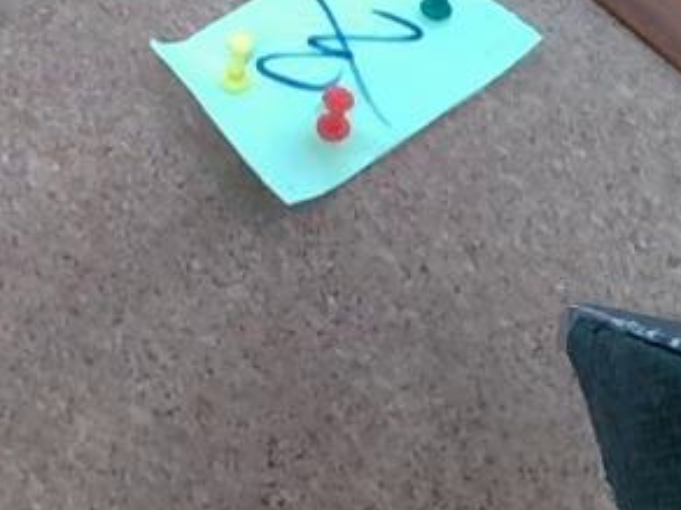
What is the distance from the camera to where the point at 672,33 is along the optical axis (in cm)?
24.2

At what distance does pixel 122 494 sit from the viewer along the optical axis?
0.17m

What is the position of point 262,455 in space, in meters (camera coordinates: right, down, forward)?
(-0.015, 0.039, 0.178)

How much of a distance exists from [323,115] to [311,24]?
0.03m

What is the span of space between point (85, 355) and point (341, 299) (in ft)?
0.18

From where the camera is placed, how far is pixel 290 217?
0.668ft

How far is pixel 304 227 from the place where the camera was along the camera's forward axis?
20.3 cm

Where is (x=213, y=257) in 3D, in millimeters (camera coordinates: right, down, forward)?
(-28, 0, 196)

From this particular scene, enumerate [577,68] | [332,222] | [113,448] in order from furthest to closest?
[577,68]
[332,222]
[113,448]

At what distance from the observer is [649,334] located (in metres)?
0.09

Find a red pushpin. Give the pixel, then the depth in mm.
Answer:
(332,112), 211 mm

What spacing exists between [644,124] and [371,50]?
0.07 meters

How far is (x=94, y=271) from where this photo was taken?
0.624 feet

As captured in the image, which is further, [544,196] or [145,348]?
[544,196]

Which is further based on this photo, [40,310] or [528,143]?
[528,143]

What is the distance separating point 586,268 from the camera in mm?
208

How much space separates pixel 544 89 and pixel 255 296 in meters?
0.09

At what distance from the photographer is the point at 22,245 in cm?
19.1
